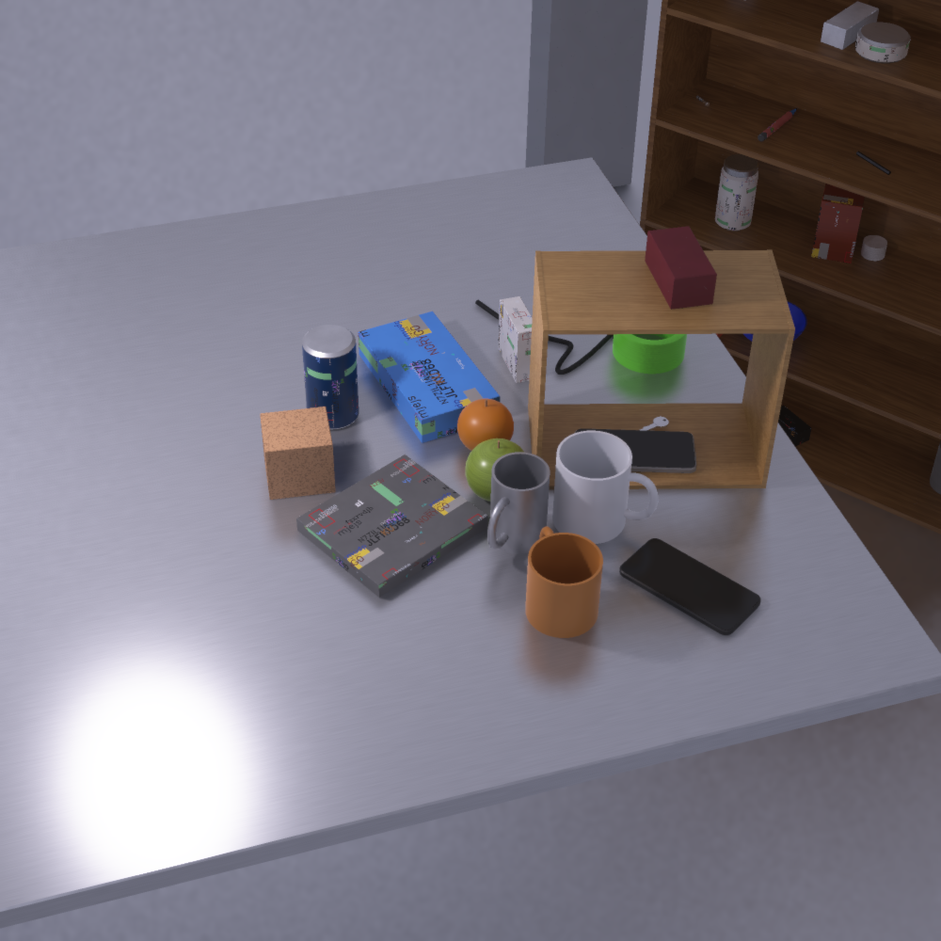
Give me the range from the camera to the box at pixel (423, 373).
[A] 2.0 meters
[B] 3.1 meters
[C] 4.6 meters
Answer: A
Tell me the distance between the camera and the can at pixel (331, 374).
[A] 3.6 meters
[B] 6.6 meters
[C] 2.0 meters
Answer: C
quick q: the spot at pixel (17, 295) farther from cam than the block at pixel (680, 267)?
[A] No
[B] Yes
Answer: B
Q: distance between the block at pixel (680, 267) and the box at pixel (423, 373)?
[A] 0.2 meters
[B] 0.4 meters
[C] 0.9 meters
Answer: B
